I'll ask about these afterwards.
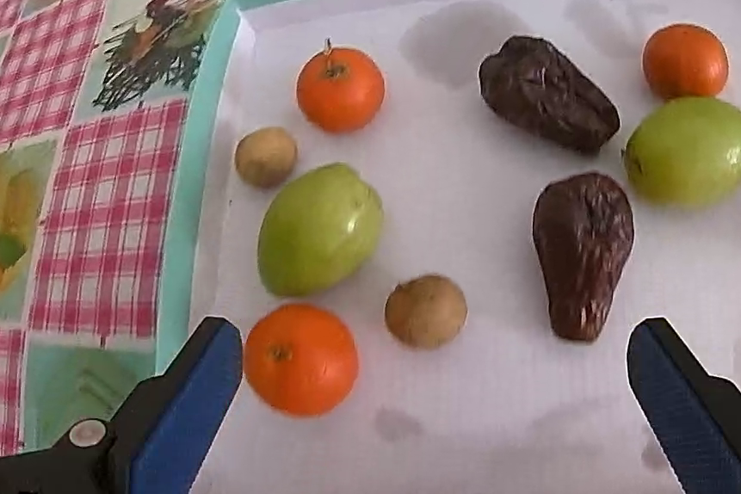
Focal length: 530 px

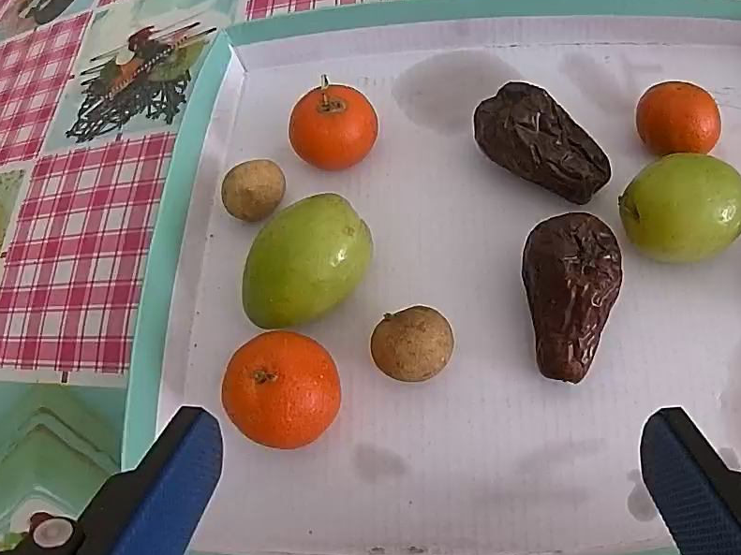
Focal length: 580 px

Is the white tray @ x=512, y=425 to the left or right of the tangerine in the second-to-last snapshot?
Right.

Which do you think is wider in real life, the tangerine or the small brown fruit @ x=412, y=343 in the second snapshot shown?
The tangerine.

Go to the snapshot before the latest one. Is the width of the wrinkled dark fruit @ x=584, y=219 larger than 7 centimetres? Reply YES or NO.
NO.

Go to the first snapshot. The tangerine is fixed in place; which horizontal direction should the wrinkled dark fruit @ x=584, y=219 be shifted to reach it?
Left.

